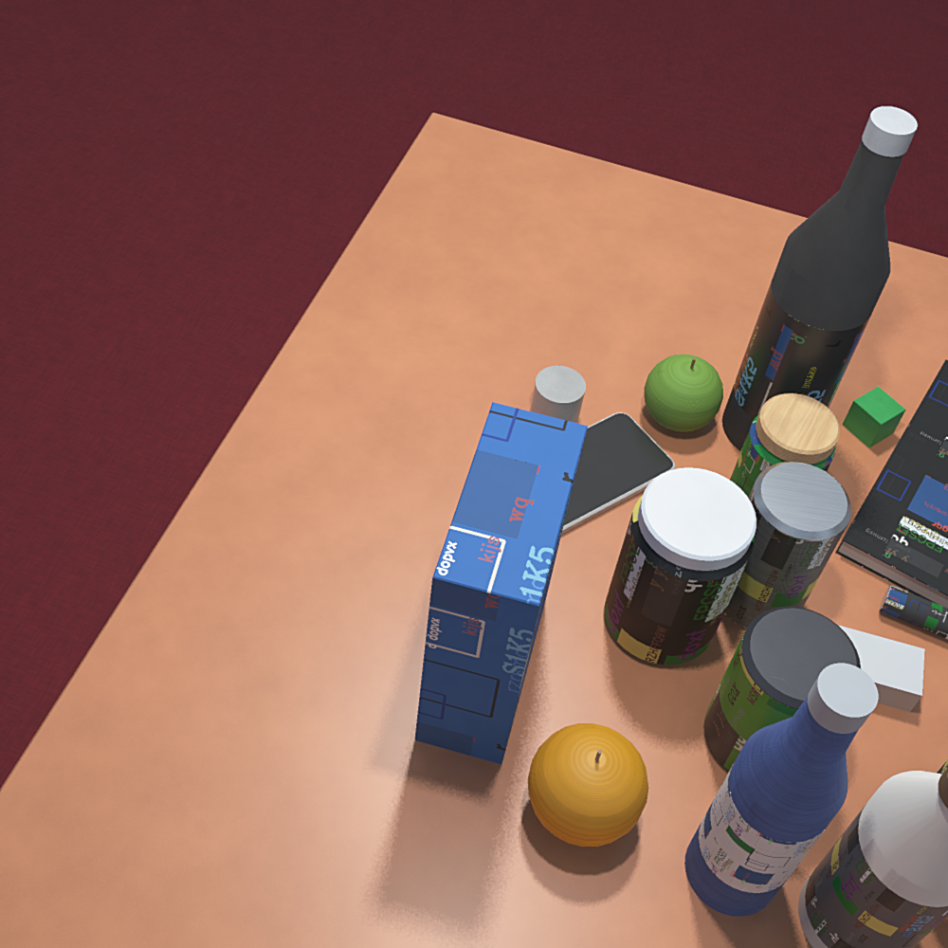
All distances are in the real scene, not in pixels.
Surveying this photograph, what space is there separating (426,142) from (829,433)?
1.777ft

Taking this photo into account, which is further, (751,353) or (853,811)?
(751,353)

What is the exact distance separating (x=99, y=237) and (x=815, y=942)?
1.876 meters

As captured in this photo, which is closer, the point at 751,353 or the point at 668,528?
the point at 668,528

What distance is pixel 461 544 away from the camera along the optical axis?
0.693 metres

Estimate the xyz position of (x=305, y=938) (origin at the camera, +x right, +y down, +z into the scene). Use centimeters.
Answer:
(-10.0, 27.6, 74.2)

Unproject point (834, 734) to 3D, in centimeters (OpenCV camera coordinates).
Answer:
(17.9, 12.9, 61.9)

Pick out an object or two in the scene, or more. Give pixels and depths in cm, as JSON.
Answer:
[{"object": "can", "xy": [789, 537], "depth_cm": 81.6}, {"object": "cylinder", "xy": [558, 393], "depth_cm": 99.1}]

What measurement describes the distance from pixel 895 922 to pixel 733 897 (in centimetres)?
9.8

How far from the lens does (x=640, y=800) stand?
76.0cm

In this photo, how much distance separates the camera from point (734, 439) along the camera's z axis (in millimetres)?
1014

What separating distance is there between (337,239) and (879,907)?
181.6cm

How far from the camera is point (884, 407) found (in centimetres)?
101.7

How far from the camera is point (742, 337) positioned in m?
1.099

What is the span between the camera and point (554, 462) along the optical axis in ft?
2.417

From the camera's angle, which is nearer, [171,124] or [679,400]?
[679,400]

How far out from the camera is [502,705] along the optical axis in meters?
0.764

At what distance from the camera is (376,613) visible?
0.887 m
